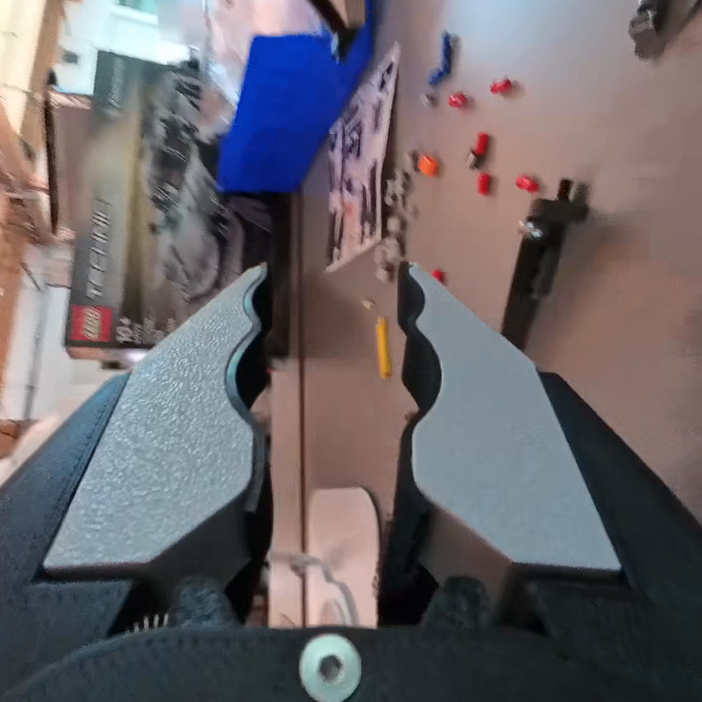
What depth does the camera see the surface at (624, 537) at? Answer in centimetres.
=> Roughly 6.8cm from the viewpoint.
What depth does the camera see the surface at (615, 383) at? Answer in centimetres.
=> Roughly 17.7cm from the viewpoint.
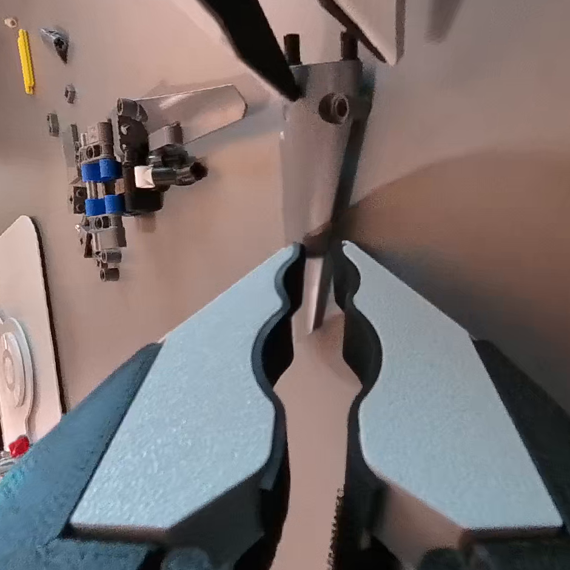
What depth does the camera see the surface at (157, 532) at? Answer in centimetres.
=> Roughly 6.3cm from the viewpoint.
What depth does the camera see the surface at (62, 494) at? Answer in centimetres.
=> Roughly 6.9cm from the viewpoint.
